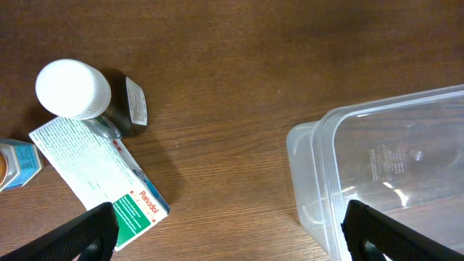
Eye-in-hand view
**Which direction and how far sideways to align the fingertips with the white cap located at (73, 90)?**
Left: 80 millimetres.

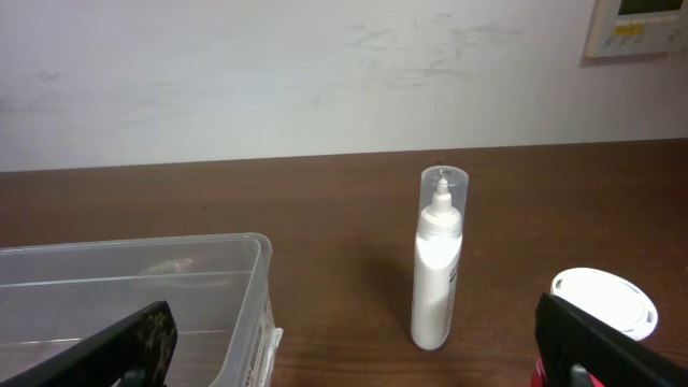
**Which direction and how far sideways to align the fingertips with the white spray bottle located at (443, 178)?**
Right: 64 millimetres.

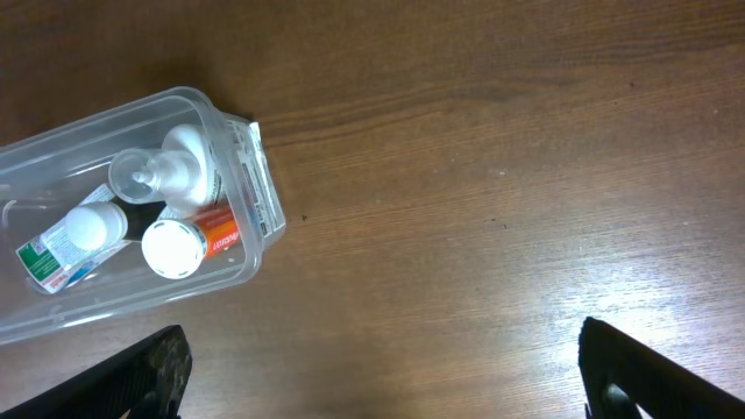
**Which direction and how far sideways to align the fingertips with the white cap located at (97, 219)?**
Left: 175 millimetres.

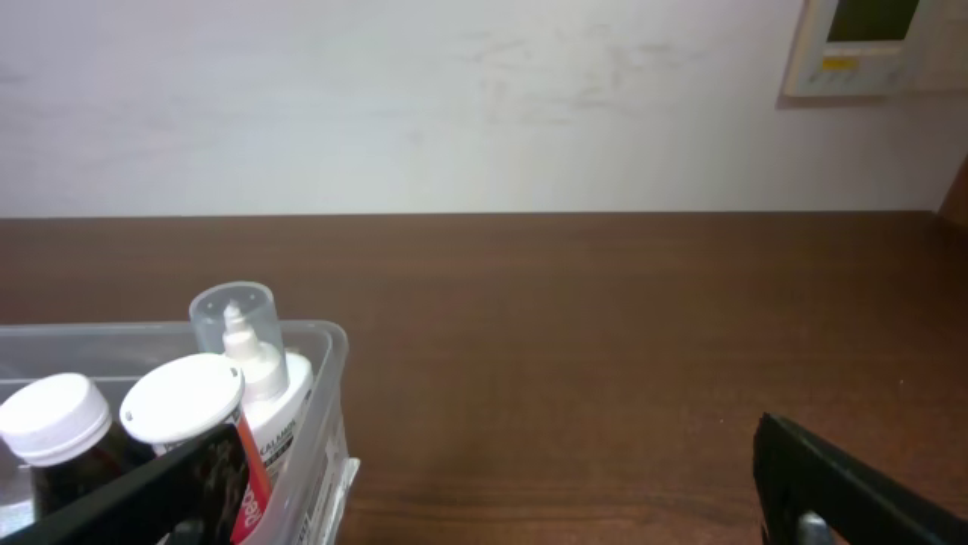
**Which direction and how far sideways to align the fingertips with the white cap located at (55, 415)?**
Left: 157 millimetres.

